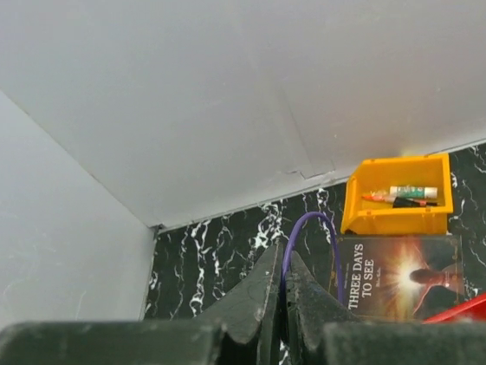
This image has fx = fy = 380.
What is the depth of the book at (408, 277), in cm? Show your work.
True size ≈ 17.6 cm
Endpoints: (345, 278), (463, 277)
Size in the image = √((463 − 345)² + (278 − 277)²) = 118 px
Depth = focal length × true size / size in the image = 380 × 17.6 / 118 = 56.7 cm
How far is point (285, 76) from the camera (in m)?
0.61
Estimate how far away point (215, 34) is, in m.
0.55
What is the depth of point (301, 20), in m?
0.54
